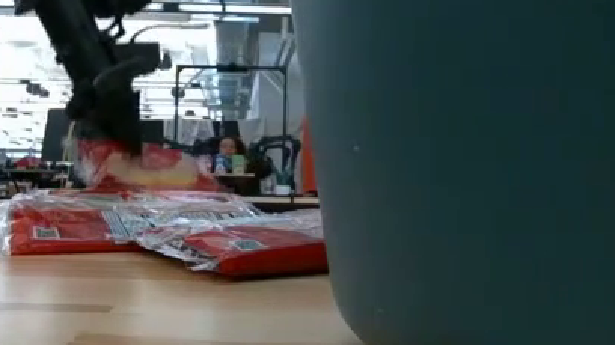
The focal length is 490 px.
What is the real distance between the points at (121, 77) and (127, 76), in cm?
0.7
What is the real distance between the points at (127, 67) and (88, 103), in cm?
11.3
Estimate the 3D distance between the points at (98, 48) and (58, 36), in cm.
4.5
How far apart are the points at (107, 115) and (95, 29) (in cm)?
10.0
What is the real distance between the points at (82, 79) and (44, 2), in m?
0.093
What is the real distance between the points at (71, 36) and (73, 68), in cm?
3.5
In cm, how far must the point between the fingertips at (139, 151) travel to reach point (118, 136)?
3.2
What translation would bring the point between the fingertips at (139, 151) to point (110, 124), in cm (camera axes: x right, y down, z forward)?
-2.6, -3.2, -3.3
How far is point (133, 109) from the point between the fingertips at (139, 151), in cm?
5.3
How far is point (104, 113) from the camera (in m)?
0.558
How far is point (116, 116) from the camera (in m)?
0.573
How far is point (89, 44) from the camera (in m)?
0.553
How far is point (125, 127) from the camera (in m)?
0.578
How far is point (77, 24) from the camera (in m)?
0.549
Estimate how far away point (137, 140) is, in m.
0.590
